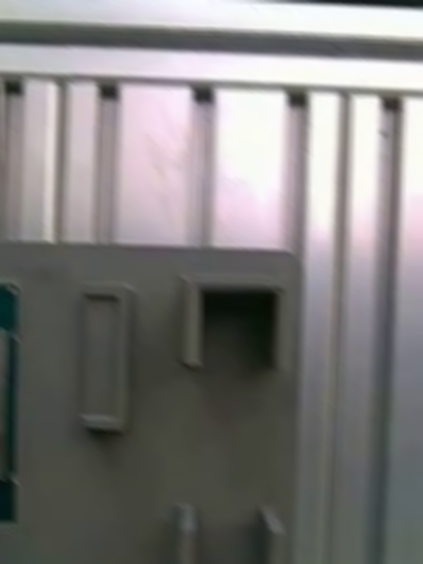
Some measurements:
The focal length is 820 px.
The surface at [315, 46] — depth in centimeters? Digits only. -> 35.6
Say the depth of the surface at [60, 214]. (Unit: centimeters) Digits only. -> 35.1
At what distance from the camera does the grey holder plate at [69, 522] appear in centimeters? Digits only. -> 33.5
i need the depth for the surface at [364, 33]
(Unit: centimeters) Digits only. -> 35.4
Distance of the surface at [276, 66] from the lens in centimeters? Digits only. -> 35.4
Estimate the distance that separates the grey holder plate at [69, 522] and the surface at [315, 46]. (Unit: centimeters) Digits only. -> 22.7
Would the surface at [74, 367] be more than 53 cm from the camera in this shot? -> no
